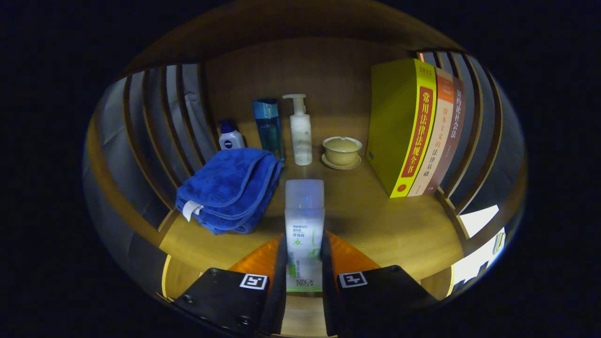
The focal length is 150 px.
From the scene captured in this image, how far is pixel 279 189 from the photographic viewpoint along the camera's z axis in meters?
0.290

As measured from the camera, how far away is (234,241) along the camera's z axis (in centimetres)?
19.9

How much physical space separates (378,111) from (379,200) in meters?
0.199

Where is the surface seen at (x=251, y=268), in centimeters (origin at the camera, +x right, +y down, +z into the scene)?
(-3.3, 6.7, 7.5)

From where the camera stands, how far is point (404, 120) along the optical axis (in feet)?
0.584

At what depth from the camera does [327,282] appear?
6.0 cm

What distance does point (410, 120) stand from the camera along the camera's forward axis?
162mm

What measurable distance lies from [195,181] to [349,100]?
35.1 cm

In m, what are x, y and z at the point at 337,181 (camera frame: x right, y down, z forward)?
(0.065, 0.014, 0.300)

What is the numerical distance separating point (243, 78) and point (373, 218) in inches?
16.45

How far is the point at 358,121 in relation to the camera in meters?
0.316

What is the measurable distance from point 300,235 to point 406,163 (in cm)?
19.8

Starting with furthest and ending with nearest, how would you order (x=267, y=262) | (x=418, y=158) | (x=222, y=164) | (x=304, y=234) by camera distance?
(x=222, y=164)
(x=418, y=158)
(x=304, y=234)
(x=267, y=262)

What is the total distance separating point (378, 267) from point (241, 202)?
18.8 cm

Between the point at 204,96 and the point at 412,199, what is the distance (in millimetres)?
542

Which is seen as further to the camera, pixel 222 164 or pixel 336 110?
pixel 336 110

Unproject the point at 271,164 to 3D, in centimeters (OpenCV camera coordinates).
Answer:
(-5.4, -2.0, 24.3)

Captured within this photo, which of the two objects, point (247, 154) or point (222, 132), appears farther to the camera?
point (222, 132)

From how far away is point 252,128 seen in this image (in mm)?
347

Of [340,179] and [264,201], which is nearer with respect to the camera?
[264,201]

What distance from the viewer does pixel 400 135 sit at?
19.8cm

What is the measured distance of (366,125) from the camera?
319 mm

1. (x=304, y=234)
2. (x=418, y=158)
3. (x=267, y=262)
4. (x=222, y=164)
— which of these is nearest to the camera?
(x=267, y=262)
